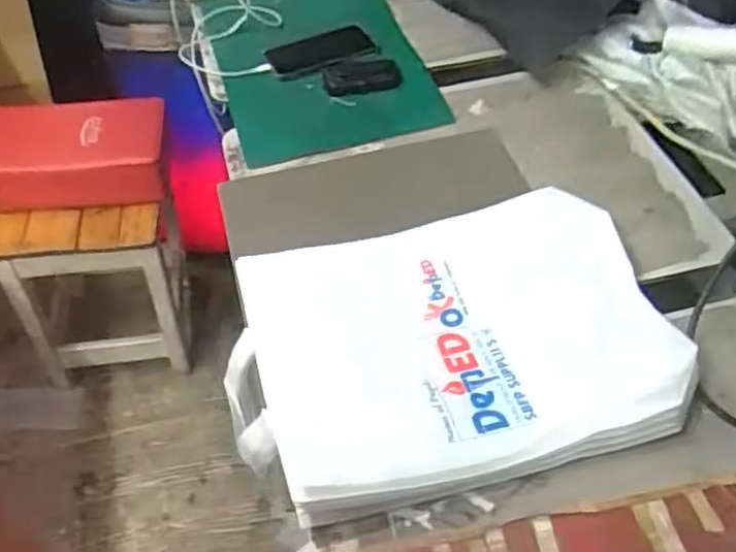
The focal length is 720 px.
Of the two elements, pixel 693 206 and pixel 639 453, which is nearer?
pixel 639 453

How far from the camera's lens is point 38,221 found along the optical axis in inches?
50.77

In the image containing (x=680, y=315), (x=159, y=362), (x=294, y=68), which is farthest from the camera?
(x=159, y=362)

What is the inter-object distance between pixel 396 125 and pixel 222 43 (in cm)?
35.1

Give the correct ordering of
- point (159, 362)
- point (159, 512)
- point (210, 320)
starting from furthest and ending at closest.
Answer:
1. point (210, 320)
2. point (159, 362)
3. point (159, 512)

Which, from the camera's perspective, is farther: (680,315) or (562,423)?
(680,315)

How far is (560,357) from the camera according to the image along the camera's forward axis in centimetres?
74.1

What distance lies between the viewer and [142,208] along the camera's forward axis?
1342 mm

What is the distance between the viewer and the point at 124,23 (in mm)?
1333

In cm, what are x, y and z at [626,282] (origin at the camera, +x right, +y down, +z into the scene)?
(26.4, 0.6, 77.5)

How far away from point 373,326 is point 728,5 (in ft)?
2.187

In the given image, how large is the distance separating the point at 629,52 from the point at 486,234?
0.397m

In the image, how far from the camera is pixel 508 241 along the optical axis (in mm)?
821

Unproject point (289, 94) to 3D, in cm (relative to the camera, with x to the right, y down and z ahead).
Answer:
(-11.7, -27.0, 106.7)

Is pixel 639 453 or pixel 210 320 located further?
pixel 210 320

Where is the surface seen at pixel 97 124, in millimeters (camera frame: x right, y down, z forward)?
(-498, -280, 1295)

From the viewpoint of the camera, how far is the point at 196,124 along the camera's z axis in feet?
4.684

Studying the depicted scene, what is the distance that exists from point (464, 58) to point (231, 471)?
35.82 inches

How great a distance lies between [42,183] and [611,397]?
1012 millimetres

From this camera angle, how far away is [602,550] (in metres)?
0.493

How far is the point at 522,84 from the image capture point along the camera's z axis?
1061mm

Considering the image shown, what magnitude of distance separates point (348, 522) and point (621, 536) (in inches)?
10.34

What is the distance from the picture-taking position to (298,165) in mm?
969
